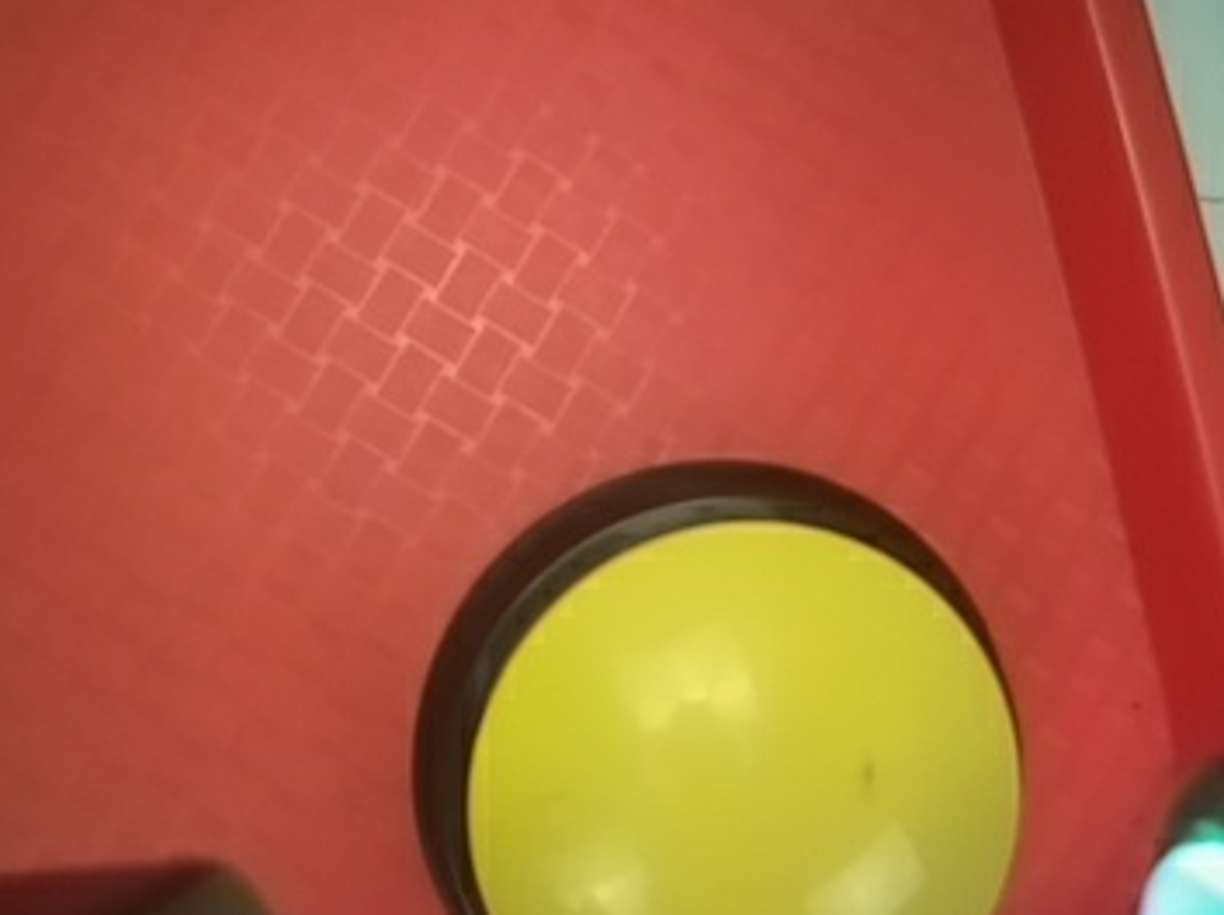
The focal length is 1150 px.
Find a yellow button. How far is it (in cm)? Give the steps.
Location: (743, 764)
Edges: (469, 798), (1017, 798)
Apparent size = 1017 - 469 = 548 px
Real size ≈ 6.8 cm
Distance = focal length · real size / apparent size = 1150 · 6.8 / 548 = 14.3 cm
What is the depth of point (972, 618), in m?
0.154
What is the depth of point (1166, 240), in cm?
16.8
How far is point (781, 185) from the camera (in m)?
0.177
